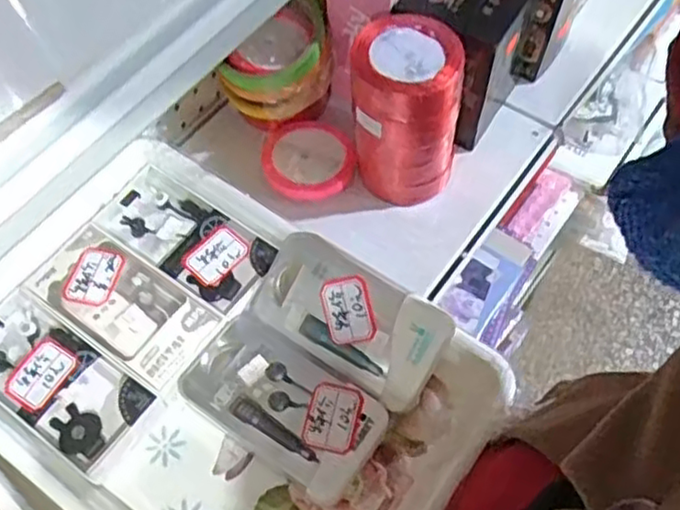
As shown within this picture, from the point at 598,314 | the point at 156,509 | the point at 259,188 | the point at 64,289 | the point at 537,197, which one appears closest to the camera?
the point at 156,509

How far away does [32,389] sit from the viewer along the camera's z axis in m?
0.50

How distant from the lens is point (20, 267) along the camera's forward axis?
58.2 centimetres

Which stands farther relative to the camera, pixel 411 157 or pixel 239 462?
pixel 411 157

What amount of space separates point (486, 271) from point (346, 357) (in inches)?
16.33

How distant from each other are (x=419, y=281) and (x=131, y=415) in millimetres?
251

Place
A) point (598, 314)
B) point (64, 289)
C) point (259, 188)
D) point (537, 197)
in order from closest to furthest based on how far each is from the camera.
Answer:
1. point (64, 289)
2. point (259, 188)
3. point (537, 197)
4. point (598, 314)

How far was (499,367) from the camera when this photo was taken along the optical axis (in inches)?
19.65

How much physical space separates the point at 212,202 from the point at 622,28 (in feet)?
1.89

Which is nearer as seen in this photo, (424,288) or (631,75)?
(424,288)

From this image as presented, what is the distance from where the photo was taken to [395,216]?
0.61 metres

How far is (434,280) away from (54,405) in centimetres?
31.0

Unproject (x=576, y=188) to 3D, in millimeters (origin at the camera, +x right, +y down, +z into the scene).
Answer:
(350, -98, 1029)

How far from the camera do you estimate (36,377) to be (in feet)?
1.66

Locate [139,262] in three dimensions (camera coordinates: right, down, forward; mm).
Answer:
(-159, 6, 552)

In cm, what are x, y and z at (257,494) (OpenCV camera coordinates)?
(-5.9, 17.1, 49.6)

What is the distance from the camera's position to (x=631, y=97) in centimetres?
106.0

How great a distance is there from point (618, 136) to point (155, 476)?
2.718ft

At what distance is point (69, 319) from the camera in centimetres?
53.6

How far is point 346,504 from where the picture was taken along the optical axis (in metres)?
0.49

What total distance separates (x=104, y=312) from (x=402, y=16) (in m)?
0.33

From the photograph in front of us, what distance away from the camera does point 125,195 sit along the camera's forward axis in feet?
1.95
